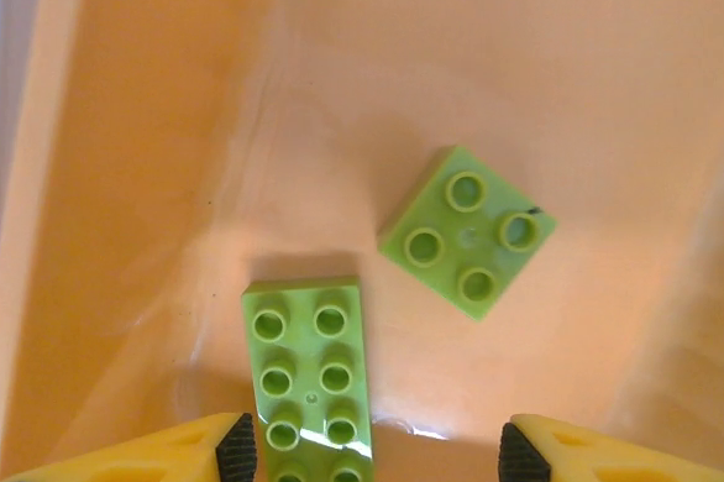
<question>From the camera's view, is it untrue that the long light-green lego at pixel [309, 386] is not to the right of the square green lego at pixel [467, 241]?
A. no
B. yes</question>
<answer>A. no</answer>
<question>Which way does the long light-green lego at pixel [309, 386] slide in the picture if it's pulled toward the square green lego at pixel [467, 241], left or right?
A. left
B. right</question>
<answer>B. right</answer>
